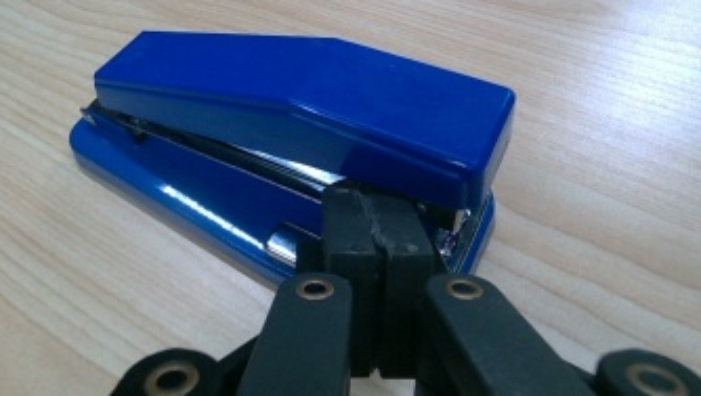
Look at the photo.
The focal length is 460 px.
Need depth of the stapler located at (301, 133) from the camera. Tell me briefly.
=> That's 8.8 cm.
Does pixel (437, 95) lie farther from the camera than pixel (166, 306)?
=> no
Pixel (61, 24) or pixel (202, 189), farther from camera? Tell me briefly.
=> Pixel (61, 24) is the more distant one.
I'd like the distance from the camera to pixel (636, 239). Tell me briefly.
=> The depth is 13.6 cm.
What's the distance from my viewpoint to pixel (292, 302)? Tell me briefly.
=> Roughly 6.8 cm from the viewpoint.
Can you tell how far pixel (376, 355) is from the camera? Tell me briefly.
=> Approximately 8.4 cm.
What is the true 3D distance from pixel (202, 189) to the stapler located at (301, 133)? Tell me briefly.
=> The distance is about 4.4 cm.
